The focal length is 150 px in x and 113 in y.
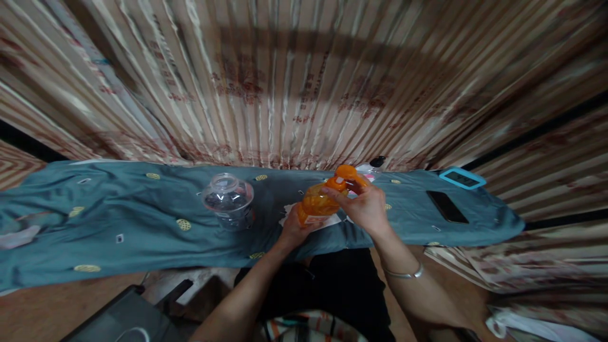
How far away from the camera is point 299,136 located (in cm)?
84.3

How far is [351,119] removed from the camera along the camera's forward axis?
77.7 cm

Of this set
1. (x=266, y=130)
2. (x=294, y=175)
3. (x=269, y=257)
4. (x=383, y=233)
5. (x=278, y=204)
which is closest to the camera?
(x=383, y=233)

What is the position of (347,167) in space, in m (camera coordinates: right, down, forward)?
(0.071, -0.014, 0.223)

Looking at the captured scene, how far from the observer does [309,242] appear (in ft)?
1.288

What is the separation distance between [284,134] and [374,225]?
0.752 metres

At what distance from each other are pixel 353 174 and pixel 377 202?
6.5cm

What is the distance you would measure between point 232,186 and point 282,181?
287 millimetres

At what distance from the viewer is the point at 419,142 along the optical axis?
40.76 inches

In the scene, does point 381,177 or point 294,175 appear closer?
point 294,175

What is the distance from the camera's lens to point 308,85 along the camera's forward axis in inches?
24.55

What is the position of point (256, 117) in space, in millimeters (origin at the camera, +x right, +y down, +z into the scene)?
(-216, -385, 764)

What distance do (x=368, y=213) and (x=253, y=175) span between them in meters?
0.410

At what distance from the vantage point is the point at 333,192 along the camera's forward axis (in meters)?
0.246

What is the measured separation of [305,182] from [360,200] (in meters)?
0.315

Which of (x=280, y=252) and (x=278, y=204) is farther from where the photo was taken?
(x=278, y=204)

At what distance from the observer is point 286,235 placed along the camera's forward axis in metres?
0.347

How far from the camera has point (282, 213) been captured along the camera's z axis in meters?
0.442

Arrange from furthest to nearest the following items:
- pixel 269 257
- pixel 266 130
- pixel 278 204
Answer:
pixel 266 130, pixel 278 204, pixel 269 257

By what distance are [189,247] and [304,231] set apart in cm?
25.8

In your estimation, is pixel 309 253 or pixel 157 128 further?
pixel 157 128

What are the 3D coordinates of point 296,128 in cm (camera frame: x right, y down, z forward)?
(-1.2, -32.7, 81.1)

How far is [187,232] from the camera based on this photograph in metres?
0.366
